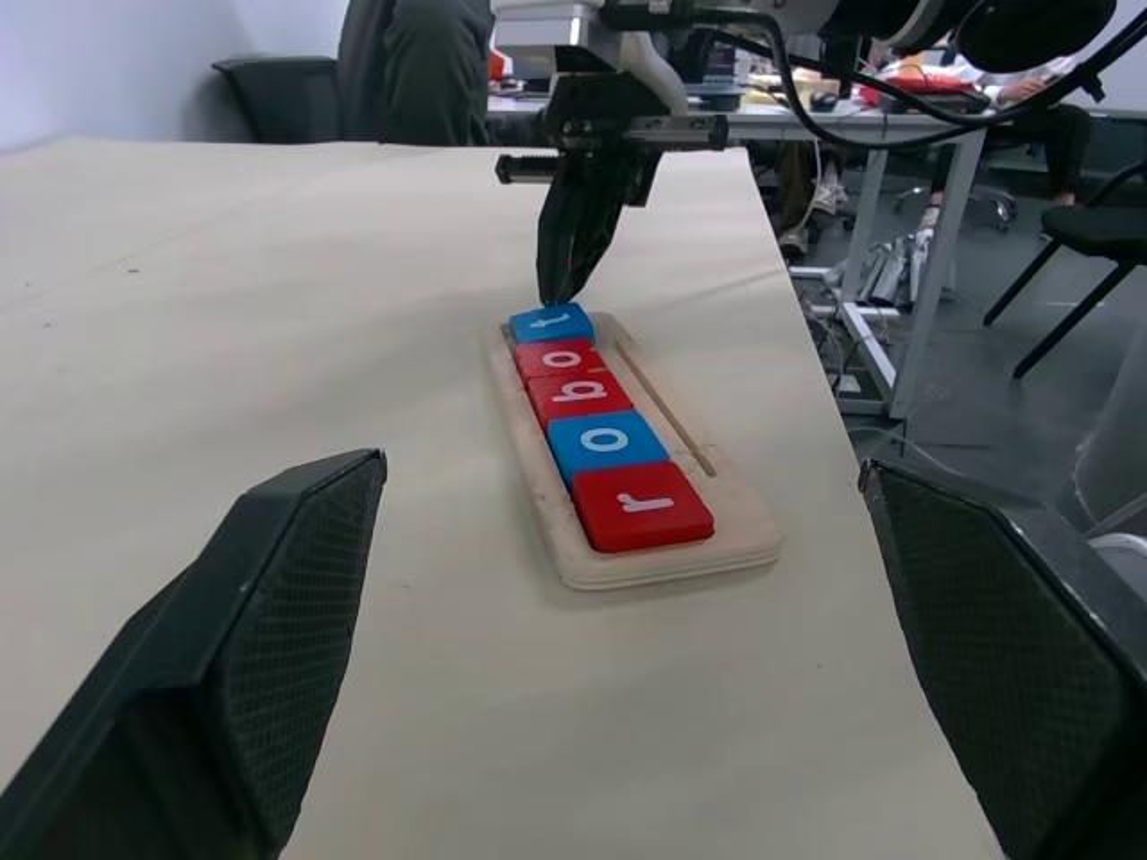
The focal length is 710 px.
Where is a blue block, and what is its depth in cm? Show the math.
Position in the image: (612, 439)
Edge pixels: (554, 454), (652, 429)
Span in the image = sqrt((652 - 554)**2 + (454 - 429)**2) = 101 px
Actual span ~ 3.4 cm
Distance = focal length * actual span / span in the image = 710 * 3.4 / 101 = 23.9 cm
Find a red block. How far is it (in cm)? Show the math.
Position in the image: (647, 506)
Edge pixels: (580, 515), (699, 499)
Span in the image = sqrt((699 - 580)**2 + (515 - 499)**2) = 120 px
Actual span ~ 3.4 cm
Distance = focal length * actual span / span in the image = 710 * 3.4 / 120 = 20.1 cm
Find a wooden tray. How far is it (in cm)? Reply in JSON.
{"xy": [746, 538], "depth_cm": 19.0}
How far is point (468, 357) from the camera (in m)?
0.322
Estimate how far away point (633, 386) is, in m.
0.272
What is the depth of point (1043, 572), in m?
0.066
